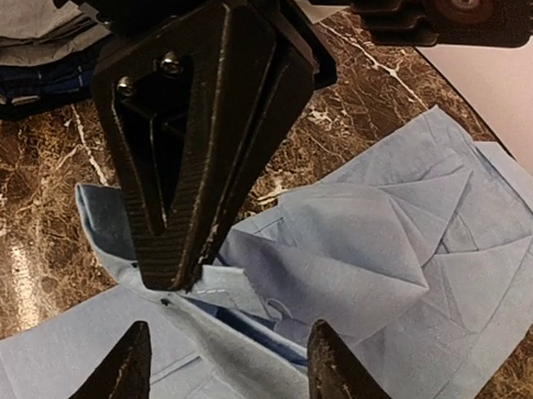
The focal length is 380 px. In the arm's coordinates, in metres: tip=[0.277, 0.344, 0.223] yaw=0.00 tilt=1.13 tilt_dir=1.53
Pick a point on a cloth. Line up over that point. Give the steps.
Cloth: at (26, 33)
Going straight down, the gripper lands at: (229, 339)
Offset right in the image ≈ -0.210 m
Offset up in the image ≈ 0.300 m
Image right, in the arm's axes = (cos(yaw), sin(yaw)) = (cos(0.00), sin(0.00)) = (1.000, 0.000)
Image up, in the arm's axes = (-sin(yaw), cos(yaw)) = (0.000, 1.000)
Move = offset right · image right + offset up · image up = -0.210 · (1.000, 0.000) + 0.300 · (0.000, 1.000) = (-0.210, 0.300) m
Target = tip + move = (0.277, 0.344) + (-0.210, 0.300) = (0.067, 0.644) m
Distance to move = √((-0.210)² + 0.300²) = 0.366 m
Already lined up (within 0.02 m)? 0.366 ≥ 0.02, so no
